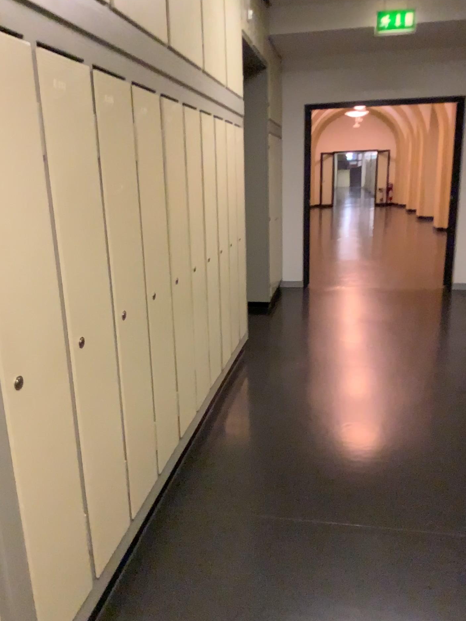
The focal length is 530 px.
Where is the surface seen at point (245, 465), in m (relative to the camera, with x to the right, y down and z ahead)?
(0.06, 0.79, 2.68)

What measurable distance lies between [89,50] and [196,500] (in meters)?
1.86

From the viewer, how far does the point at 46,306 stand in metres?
1.36

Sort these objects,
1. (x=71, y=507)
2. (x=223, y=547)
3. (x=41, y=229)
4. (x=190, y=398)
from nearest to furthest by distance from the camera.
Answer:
(x=41, y=229) < (x=71, y=507) < (x=223, y=547) < (x=190, y=398)

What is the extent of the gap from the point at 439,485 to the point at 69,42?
233cm

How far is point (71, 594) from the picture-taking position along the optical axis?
1538 millimetres

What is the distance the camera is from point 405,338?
176 inches

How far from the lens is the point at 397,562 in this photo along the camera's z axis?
1990 mm

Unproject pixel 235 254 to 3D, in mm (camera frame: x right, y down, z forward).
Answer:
(20, -402, 3738)

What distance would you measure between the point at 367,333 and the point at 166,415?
107 inches

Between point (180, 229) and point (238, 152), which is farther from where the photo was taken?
point (238, 152)

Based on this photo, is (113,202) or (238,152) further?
(238,152)

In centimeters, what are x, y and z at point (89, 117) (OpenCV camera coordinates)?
(-43, -57, 155)

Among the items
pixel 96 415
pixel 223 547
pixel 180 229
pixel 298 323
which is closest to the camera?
pixel 96 415

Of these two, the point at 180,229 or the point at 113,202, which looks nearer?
the point at 113,202

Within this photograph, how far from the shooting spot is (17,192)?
3.99 feet

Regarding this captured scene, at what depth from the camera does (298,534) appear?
2.15 metres

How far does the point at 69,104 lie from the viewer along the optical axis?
146cm

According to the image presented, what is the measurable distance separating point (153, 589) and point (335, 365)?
2402 mm

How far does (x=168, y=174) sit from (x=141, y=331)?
72 cm

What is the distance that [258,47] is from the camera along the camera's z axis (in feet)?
16.2

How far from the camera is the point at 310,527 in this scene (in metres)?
2.19

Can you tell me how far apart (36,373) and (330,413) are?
88.2 inches
